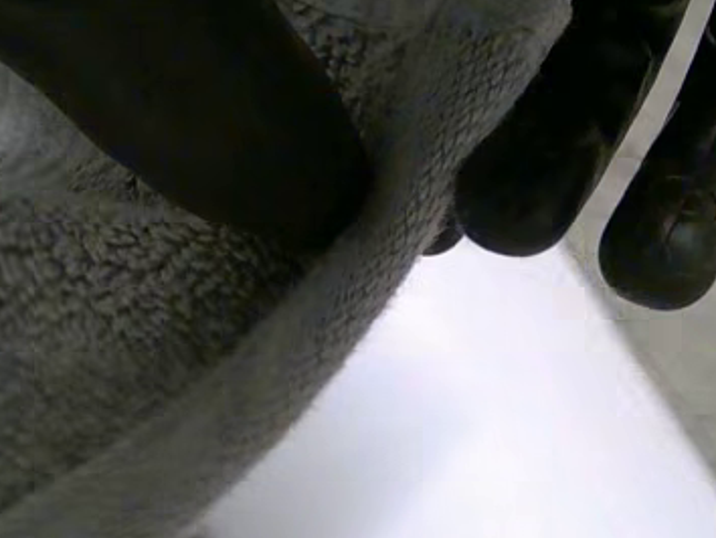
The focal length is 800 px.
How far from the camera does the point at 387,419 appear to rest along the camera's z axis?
330 millimetres

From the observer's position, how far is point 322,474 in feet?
0.942

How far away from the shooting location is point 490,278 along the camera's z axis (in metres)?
0.477

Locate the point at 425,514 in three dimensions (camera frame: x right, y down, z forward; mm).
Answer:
(27, 98, 313)

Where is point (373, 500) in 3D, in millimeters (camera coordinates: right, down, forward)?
(6, 87, 296)

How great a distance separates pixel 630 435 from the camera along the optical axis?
487 mm

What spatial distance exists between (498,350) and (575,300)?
5.65 inches

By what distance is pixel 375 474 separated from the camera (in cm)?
30.6

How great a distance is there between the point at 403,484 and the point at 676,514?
0.246 meters

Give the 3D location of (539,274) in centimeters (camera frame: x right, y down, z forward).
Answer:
(12.3, 0.4, 53.5)

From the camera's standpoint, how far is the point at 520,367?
1.446 ft

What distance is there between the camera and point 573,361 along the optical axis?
49.3cm

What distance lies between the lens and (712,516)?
0.508m

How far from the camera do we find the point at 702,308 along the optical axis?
545 millimetres
